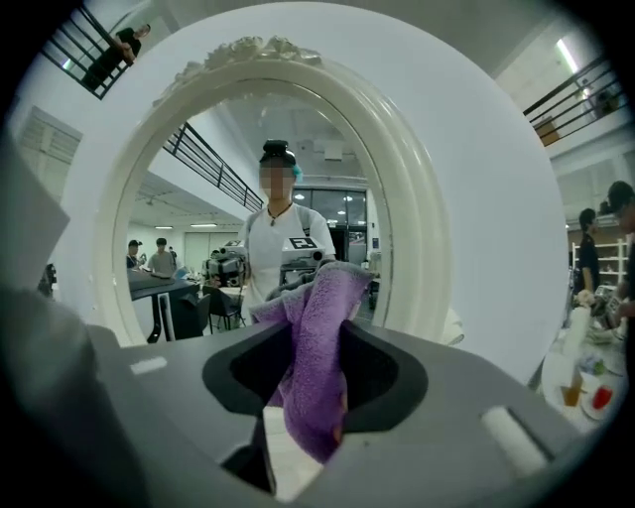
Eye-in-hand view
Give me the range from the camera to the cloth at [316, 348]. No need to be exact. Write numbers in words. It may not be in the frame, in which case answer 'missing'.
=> ninety millimetres
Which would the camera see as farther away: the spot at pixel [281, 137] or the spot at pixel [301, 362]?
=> the spot at pixel [281, 137]
